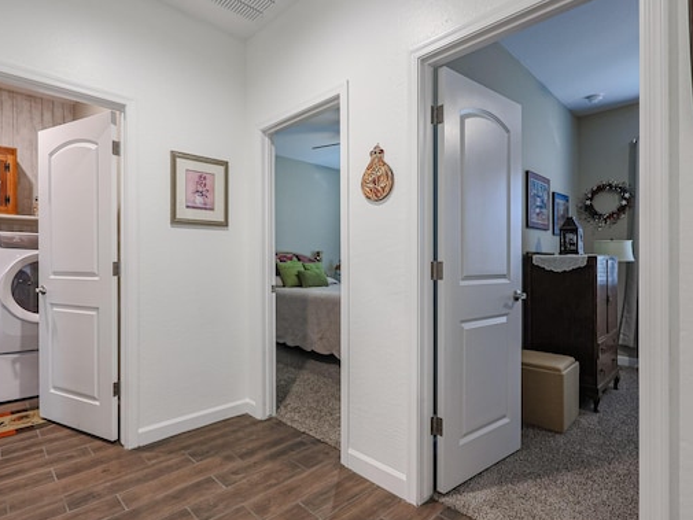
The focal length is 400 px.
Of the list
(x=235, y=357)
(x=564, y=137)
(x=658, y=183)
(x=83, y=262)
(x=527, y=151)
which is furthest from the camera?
(x=564, y=137)

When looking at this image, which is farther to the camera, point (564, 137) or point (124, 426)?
point (564, 137)

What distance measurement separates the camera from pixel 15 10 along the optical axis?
1938 millimetres

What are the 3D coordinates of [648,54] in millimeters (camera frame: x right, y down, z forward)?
(886, -608, 1300)

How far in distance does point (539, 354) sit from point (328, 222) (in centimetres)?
481

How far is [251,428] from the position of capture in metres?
2.62

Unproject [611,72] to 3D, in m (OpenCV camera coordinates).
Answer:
(2.24, -1.60, 3.72)

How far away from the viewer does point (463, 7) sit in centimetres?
176

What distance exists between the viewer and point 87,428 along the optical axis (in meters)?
2.40

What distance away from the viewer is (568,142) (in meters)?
4.60

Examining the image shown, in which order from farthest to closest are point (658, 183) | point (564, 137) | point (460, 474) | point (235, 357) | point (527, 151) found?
point (564, 137) > point (527, 151) > point (235, 357) > point (460, 474) > point (658, 183)

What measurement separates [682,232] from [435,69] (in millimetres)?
1221

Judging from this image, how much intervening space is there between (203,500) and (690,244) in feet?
6.88

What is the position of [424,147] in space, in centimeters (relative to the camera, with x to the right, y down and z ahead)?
(35, -52, 191)

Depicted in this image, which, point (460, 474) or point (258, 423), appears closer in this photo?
point (460, 474)

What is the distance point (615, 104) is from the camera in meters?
4.52

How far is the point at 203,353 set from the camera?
2.66 meters

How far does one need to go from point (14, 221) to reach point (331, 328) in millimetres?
3216

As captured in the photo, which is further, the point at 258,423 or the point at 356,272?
the point at 258,423

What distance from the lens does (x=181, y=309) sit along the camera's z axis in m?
2.55

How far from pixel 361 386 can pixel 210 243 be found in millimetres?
1408

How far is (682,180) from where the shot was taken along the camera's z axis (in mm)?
1251

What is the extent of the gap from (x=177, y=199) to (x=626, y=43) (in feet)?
11.4
